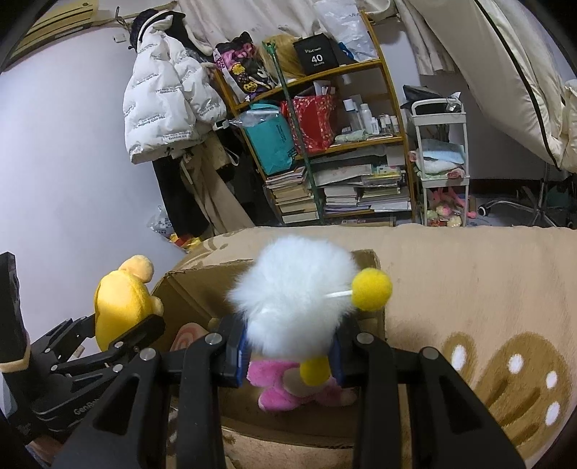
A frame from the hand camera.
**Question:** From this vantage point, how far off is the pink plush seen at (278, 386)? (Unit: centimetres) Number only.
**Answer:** 16.5

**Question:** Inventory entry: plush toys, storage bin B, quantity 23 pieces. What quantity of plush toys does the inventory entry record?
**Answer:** 23 pieces

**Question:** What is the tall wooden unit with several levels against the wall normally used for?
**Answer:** It is normally used for storing and displaying items on its shelves.

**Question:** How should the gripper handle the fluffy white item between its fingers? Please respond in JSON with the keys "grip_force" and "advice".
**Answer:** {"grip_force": "gentle", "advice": "Close the fingers softly around the body and avoid pulling on the fluffy covering."}

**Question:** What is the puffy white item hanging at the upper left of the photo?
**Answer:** A padded jacket

